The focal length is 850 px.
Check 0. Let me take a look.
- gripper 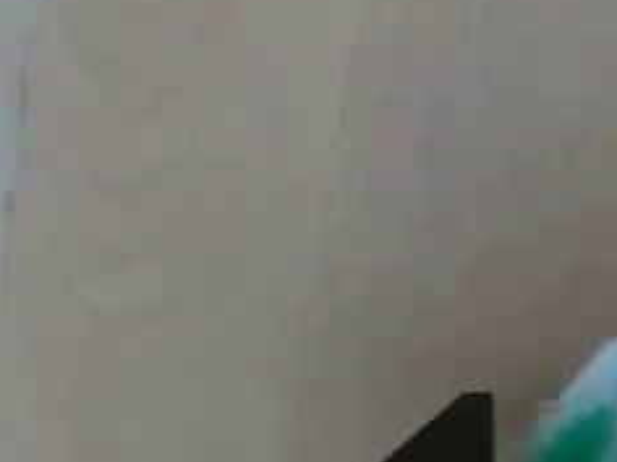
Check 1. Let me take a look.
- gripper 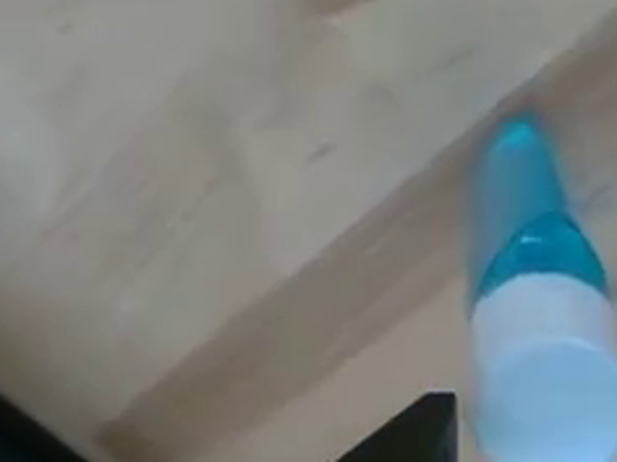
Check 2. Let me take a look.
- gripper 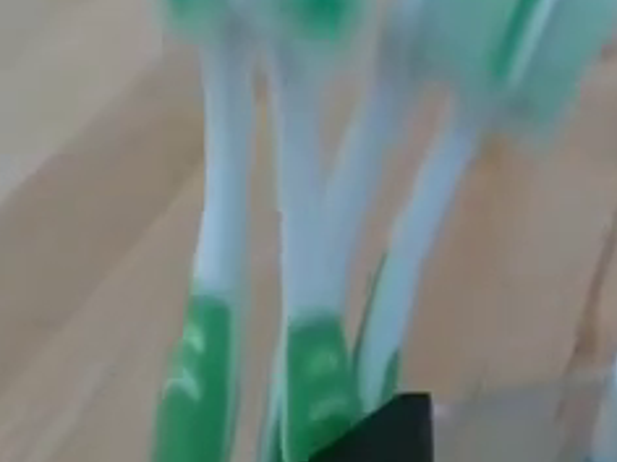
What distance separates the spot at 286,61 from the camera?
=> approximately 3.9in
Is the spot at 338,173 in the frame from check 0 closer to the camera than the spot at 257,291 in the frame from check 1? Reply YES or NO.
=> YES
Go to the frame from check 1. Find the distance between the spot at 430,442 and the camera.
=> approximately 3.4in
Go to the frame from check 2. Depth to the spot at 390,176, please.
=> approximately 11.8in
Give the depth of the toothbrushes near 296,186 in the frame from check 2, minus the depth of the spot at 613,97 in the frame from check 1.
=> -3.0in
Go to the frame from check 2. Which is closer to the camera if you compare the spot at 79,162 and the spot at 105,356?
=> the spot at 105,356
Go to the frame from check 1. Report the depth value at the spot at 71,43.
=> approximately 8.0in
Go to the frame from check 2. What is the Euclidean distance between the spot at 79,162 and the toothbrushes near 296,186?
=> approximately 8.7in
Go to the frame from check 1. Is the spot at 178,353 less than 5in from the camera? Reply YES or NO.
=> NO
